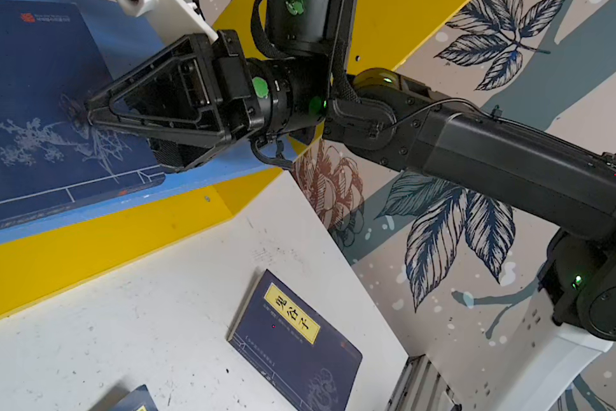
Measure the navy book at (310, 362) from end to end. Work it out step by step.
Real size: about 18.5 cm
Edges: (247, 300), (347, 399)
Size in pixels = sqrt((347 - 247)^2 + (399 - 300)^2) = 141 px
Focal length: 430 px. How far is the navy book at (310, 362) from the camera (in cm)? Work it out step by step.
Distance from the camera = focal length * real size / size in pixels = 430 * 18.5 / 141 = 56.4 cm
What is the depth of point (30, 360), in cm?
33.9
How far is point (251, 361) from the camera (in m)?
0.505
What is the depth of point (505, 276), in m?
0.757
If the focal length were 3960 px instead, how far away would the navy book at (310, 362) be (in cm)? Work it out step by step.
Distance from the camera = focal length * real size / size in pixels = 3960 * 18.5 / 141 = 519.6 cm
